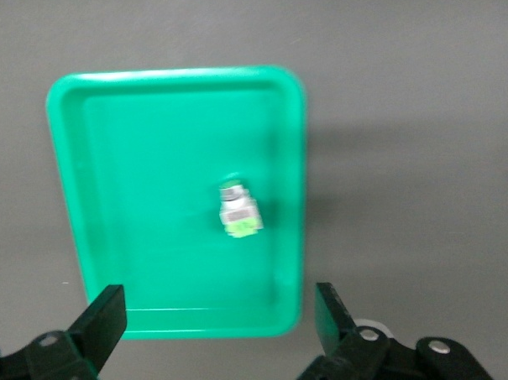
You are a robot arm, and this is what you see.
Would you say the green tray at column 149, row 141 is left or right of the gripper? For the green tray at column 149, row 141, it's left.
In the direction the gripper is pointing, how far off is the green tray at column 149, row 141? 21.4 cm forward.
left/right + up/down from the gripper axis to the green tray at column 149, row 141 The gripper should go 9.6 cm left and 9.0 cm up.
